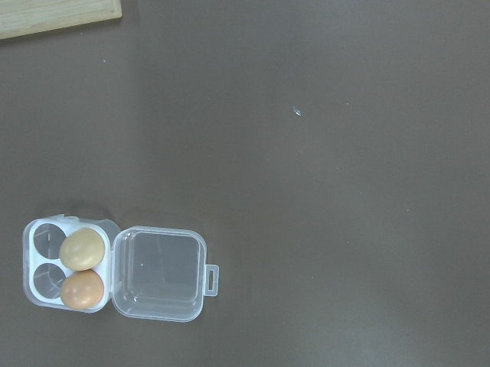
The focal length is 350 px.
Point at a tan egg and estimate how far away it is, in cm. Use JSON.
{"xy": [82, 250], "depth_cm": 36.9}
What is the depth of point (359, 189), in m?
0.376
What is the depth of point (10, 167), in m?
0.424
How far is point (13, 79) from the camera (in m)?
0.409
